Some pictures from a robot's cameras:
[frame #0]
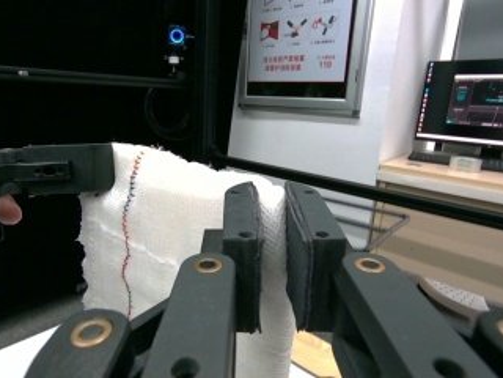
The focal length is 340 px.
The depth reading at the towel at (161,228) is 0.15 m.
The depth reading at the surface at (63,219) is 1.50 m.
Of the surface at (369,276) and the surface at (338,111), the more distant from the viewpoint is the surface at (338,111).
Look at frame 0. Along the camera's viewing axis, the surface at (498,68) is 1.40 m out.
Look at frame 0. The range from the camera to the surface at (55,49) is 1.13 m.
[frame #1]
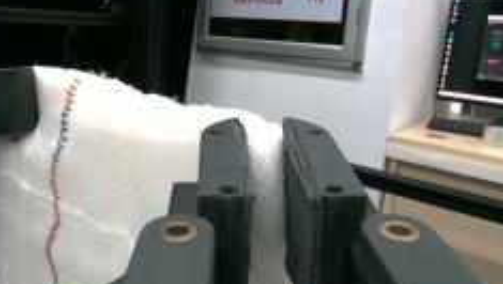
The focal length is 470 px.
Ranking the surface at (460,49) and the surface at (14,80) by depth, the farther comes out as the surface at (460,49).
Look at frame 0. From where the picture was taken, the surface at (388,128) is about 1.37 m away.
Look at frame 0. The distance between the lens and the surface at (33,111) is 1.14 m.
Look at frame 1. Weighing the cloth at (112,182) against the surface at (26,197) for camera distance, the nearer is the cloth at (112,182).
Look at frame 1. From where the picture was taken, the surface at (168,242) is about 0.07 m away.
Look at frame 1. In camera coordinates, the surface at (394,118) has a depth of 1.38 m.
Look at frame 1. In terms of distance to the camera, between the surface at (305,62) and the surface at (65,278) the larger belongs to the surface at (305,62).
